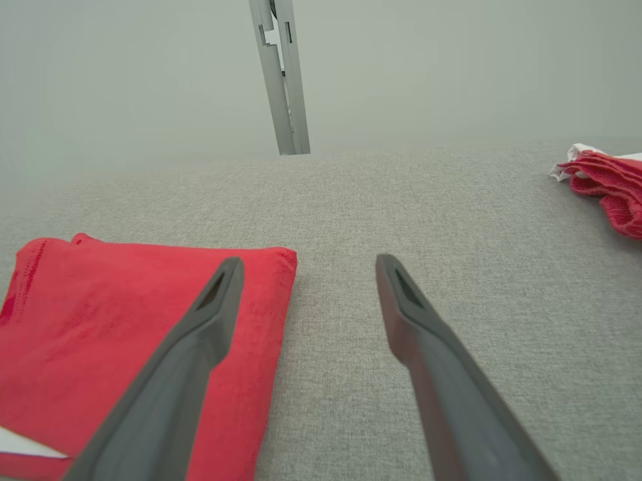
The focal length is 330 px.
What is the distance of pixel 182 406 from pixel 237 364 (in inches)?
4.27

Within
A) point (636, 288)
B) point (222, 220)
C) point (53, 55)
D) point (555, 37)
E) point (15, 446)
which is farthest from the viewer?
point (53, 55)

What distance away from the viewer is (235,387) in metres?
0.161

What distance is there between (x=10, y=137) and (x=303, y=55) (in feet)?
2.718

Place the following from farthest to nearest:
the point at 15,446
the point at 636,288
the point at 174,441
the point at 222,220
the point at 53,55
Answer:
the point at 53,55
the point at 222,220
the point at 636,288
the point at 15,446
the point at 174,441

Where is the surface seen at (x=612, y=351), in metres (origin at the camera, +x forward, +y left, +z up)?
(0.184, -0.157, -0.060)

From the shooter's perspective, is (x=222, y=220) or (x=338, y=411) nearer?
(x=338, y=411)

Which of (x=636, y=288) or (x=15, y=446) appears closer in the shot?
(x=15, y=446)

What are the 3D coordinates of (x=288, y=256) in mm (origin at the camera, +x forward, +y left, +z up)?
(223, 22, -10)

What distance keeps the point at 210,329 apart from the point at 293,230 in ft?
0.689

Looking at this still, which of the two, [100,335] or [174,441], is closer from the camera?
[174,441]

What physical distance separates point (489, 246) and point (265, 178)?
0.802ft

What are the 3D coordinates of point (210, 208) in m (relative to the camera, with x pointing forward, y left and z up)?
(0.335, 0.115, 0.034)

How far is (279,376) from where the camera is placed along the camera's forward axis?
18.8cm

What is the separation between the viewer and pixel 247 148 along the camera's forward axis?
2.541ft

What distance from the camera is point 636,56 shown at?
595mm

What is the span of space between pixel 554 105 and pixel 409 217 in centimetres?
57.2

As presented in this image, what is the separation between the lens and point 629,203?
231mm

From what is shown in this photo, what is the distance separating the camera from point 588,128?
67.3 cm

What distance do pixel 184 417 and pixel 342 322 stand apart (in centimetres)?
15.2

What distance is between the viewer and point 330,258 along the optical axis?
0.837ft

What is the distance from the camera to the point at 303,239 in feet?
0.909

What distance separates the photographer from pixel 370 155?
1.373ft
